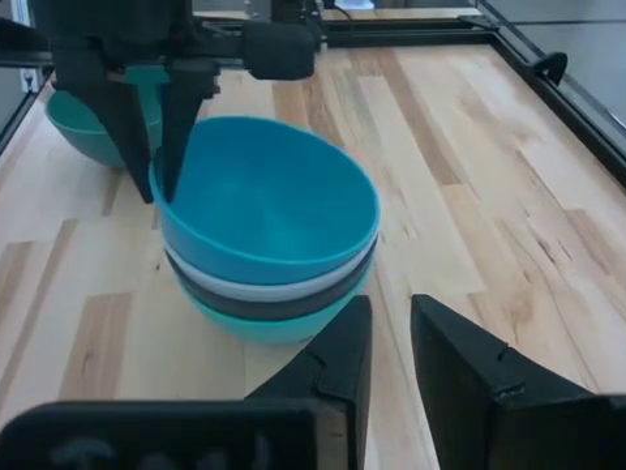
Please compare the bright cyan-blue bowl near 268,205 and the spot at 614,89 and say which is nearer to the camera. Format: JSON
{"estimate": "bright cyan-blue bowl near 268,205"}
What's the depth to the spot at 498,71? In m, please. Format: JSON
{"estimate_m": 0.678}
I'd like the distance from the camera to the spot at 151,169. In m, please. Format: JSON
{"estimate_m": 0.263}
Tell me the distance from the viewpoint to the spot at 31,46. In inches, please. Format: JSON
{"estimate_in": 9.4}
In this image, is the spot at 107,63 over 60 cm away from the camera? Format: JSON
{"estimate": false}
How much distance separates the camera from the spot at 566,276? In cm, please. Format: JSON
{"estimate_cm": 38.7}
